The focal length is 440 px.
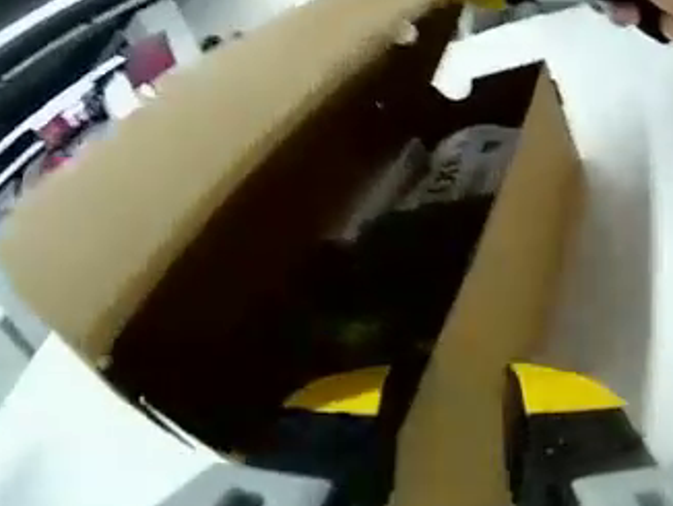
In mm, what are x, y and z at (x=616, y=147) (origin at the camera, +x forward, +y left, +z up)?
(283, -217, 78)

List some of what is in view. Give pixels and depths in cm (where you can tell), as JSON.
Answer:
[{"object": "cardboard box", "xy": [504, 298], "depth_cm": 17.1}, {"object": "lifted lid", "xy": [226, 164]}]

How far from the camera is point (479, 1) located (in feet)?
0.767

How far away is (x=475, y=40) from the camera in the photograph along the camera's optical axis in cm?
73.7

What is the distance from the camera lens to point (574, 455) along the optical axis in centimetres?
7.0

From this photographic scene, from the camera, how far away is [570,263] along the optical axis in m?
0.237

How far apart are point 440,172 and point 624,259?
0.129 m

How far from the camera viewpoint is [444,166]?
0.272 meters

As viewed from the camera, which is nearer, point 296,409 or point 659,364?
point 296,409

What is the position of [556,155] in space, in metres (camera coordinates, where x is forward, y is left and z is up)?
(0.241, -0.136, 0.059)

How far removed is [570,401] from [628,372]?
0.380 feet

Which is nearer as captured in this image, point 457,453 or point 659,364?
point 457,453

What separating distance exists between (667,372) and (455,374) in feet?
0.357

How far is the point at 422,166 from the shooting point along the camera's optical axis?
31.9 centimetres

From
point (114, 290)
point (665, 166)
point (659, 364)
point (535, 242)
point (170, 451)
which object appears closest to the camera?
point (114, 290)

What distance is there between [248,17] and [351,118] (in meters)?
5.717

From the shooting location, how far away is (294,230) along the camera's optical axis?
29.0cm

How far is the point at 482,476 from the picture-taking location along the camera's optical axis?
0.487 ft
